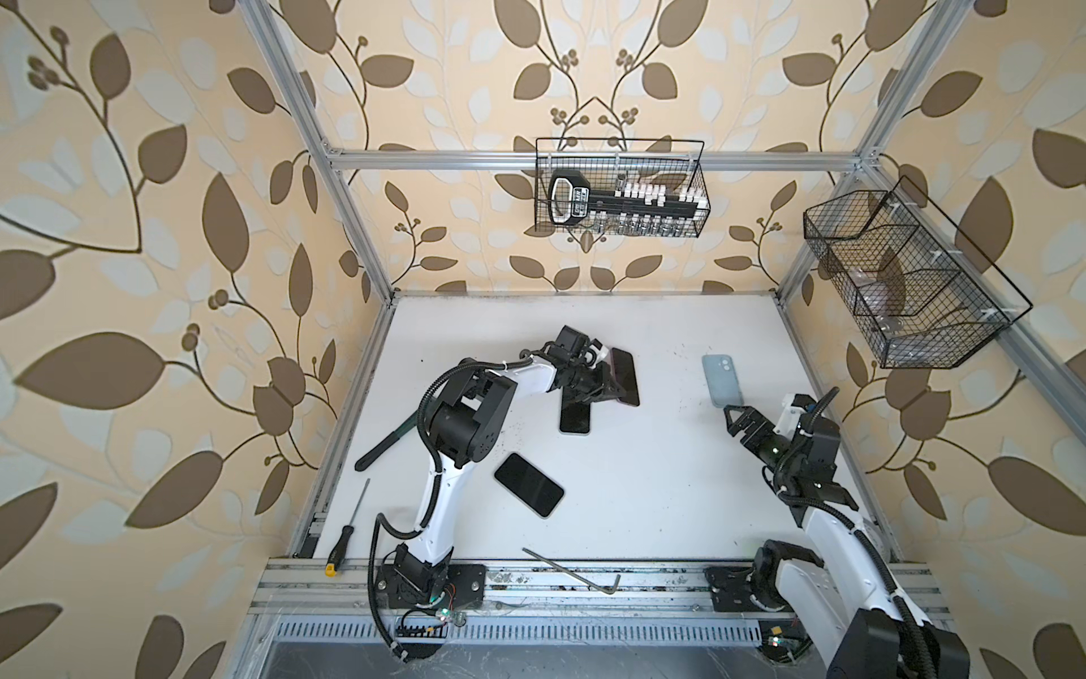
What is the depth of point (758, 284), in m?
1.231
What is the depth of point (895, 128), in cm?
85.9
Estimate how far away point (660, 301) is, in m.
1.216
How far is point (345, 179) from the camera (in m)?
0.992
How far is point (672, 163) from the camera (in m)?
0.916
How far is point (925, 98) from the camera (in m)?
0.792
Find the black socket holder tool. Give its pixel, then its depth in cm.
(571, 201), 85.2 cm
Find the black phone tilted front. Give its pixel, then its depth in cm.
(516, 473), 88.1 cm
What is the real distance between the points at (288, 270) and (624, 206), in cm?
69.3
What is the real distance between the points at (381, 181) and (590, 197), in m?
0.515
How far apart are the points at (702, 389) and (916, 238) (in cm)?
50.9
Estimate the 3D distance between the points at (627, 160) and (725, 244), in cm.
39.4
